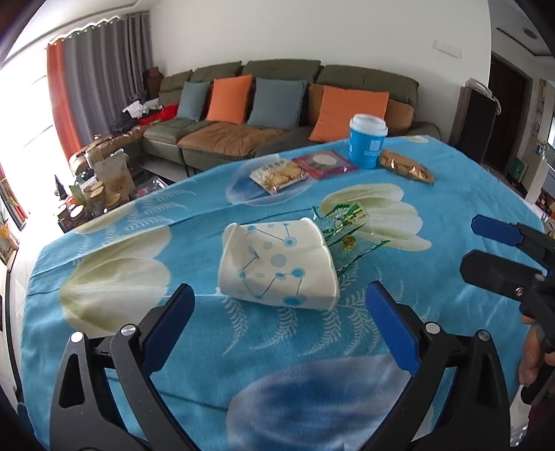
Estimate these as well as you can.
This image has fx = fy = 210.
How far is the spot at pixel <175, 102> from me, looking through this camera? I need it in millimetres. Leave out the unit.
1954
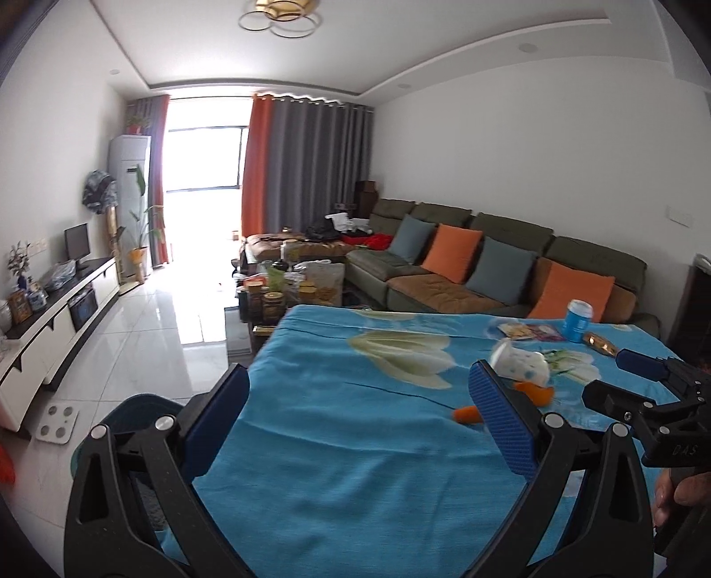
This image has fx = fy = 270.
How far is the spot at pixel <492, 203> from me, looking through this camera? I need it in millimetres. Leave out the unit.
2038
